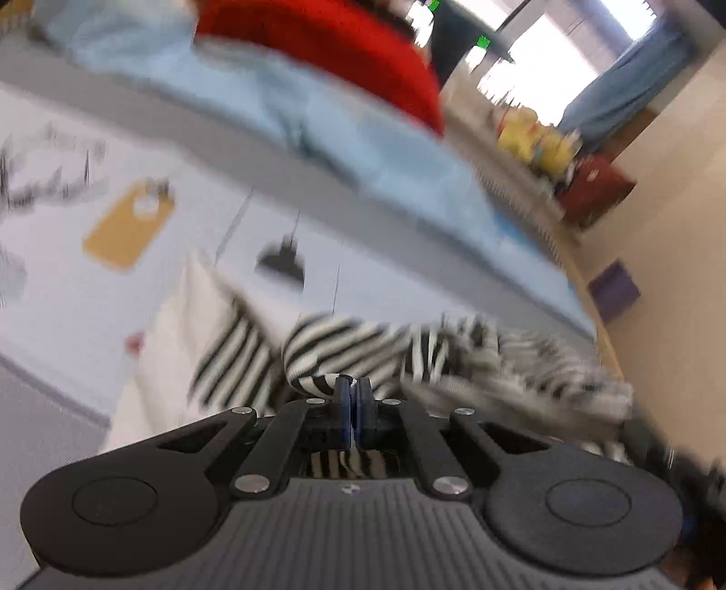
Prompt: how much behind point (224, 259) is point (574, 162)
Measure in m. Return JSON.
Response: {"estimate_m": 0.900}

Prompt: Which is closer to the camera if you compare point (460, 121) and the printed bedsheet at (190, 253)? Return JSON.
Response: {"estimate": "printed bedsheet at (190, 253)"}

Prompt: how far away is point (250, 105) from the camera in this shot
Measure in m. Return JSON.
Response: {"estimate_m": 0.499}

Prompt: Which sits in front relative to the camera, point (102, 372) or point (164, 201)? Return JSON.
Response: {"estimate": "point (102, 372)"}

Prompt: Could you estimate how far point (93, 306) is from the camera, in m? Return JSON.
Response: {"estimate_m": 0.222}

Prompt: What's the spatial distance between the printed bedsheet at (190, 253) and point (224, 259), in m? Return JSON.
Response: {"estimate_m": 0.036}

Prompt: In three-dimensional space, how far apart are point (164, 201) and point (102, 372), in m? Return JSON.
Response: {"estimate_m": 0.205}

